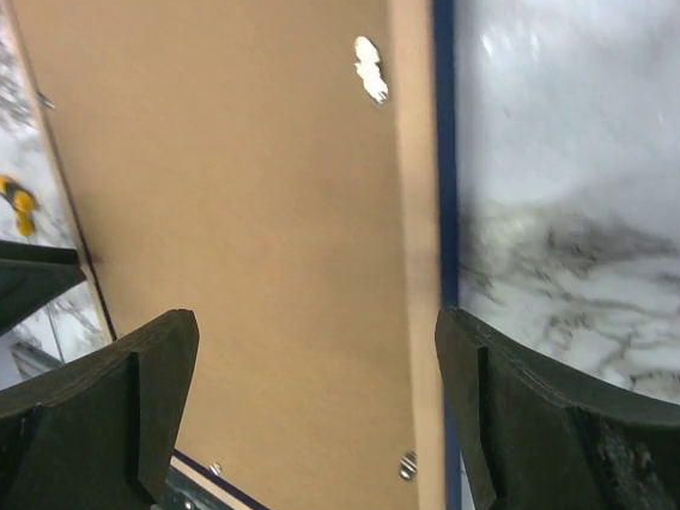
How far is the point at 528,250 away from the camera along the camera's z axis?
176mm

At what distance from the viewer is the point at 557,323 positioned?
0.179 metres

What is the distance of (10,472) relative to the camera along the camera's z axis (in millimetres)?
63

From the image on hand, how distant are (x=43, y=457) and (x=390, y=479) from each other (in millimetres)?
225

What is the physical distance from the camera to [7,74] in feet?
1.338

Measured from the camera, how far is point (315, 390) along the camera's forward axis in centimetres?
27.4

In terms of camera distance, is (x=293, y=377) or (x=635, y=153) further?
(x=293, y=377)

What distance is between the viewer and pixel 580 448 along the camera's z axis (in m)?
0.063

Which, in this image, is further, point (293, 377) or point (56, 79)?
point (56, 79)

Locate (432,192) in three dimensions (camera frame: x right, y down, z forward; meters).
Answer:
(0.034, -0.023, 0.173)

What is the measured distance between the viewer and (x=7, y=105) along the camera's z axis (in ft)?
1.412

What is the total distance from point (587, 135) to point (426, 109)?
53mm

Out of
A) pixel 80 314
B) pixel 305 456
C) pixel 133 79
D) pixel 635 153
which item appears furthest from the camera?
pixel 80 314

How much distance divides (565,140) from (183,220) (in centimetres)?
22.6

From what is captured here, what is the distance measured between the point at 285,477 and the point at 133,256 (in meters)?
0.194

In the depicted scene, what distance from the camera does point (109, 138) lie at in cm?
31.4

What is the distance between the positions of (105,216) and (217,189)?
134 mm

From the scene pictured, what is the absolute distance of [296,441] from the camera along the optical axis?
12.03 inches

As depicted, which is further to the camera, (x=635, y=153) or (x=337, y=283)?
(x=337, y=283)

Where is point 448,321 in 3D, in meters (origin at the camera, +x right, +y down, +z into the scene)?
(0.031, 0.019, 0.135)

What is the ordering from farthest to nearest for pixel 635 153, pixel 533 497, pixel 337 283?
pixel 337 283 → pixel 635 153 → pixel 533 497

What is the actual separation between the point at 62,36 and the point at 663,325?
0.371m

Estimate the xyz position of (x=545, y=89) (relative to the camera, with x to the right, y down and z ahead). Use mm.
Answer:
(67, -54, 154)
